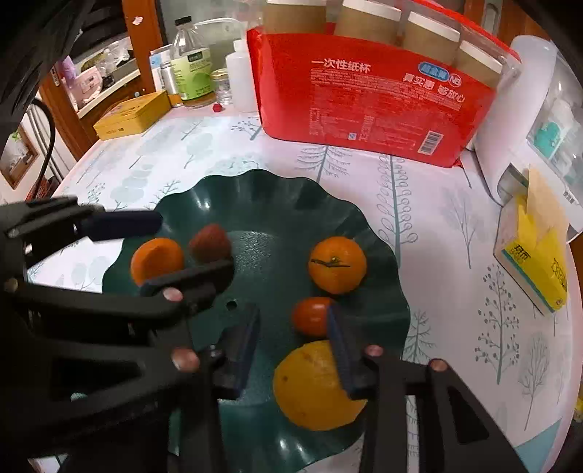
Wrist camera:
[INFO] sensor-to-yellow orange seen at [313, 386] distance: 9.1 cm
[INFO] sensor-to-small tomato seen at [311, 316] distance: 12.7 cm
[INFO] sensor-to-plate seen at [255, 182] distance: 19.3 cm
